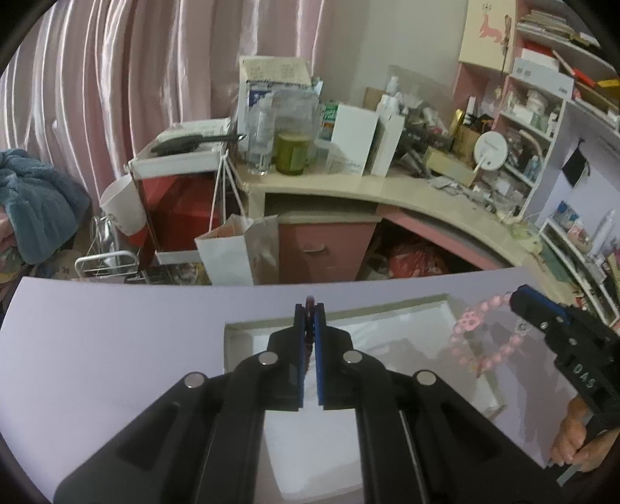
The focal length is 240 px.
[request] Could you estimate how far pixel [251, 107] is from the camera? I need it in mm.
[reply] 491
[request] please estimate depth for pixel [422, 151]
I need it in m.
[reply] 0.793
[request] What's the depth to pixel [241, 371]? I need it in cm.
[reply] 6.8
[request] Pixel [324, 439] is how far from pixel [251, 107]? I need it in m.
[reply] 0.635
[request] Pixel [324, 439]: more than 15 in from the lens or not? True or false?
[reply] false
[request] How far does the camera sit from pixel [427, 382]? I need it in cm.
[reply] 6.1
